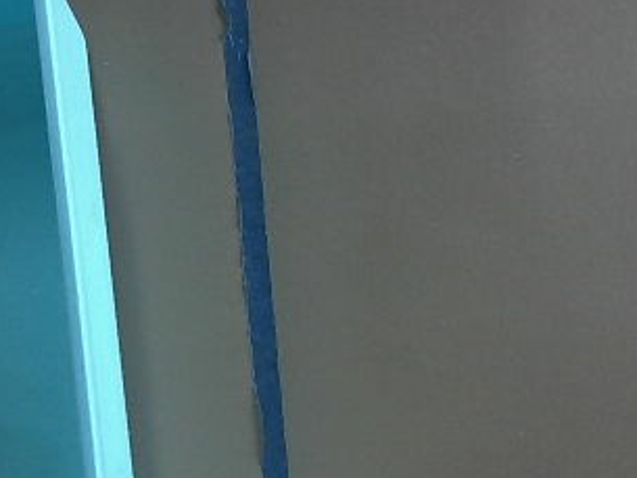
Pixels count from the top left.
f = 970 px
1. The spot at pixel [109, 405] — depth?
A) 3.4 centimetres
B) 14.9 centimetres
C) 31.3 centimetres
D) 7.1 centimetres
C
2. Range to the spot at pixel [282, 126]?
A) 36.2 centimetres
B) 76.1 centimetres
A
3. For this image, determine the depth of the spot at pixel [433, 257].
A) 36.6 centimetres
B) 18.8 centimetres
A
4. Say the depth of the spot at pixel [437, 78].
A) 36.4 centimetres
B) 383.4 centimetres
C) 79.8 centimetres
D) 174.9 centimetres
A
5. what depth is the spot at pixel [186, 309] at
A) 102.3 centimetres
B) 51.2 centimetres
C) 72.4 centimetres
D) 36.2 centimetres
D
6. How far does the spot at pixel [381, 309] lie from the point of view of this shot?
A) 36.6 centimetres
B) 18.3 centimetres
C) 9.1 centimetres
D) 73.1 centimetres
A
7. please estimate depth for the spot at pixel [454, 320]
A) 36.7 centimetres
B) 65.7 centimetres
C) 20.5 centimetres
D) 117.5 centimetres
A
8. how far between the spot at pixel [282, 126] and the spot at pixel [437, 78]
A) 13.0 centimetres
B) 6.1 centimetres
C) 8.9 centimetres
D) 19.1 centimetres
B
